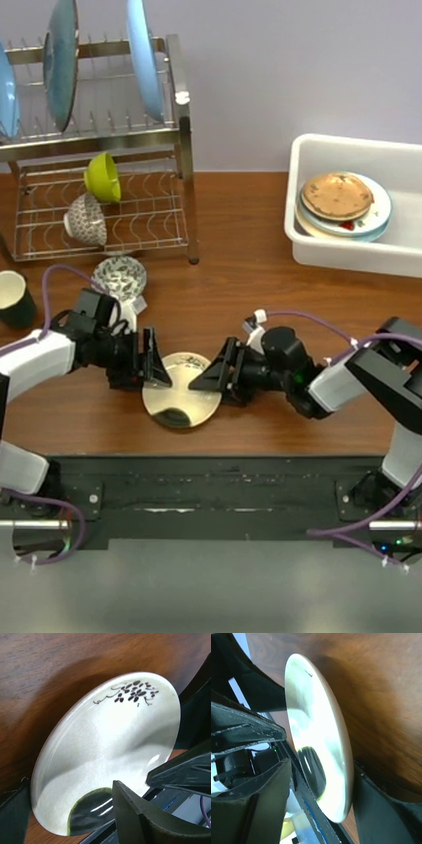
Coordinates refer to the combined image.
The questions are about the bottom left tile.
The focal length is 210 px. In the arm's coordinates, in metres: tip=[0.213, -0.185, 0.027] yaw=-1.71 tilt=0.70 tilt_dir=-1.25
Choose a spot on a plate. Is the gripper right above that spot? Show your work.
Plate: pixel (112, 737)
Where the gripper would land: (64, 776)
Gap right in the image ≈ 0.049 m
Gap up in the image ≈ 0.017 m
Image right, in the arm's axes = (cos(yaw), sin(yaw)) = (cos(-1.71), sin(-1.71)) = (-0.139, -0.990)
Image up, in the arm's axes = (-sin(yaw), cos(yaw)) = (0.990, -0.139)
Move = gap right × image right + gap up × image up = 0.049 × (-0.139, -0.990) + 0.017 × (0.990, -0.139) = (0.010, -0.051) m
Target = tip + move = (0.213, -0.185) + (0.010, -0.051) = (0.223, -0.236) m
Distance to move = √(0.010² + (-0.051)²) = 0.052 m
Lined up (within 0.02 m)? 0.052 ≥ 0.02, so no
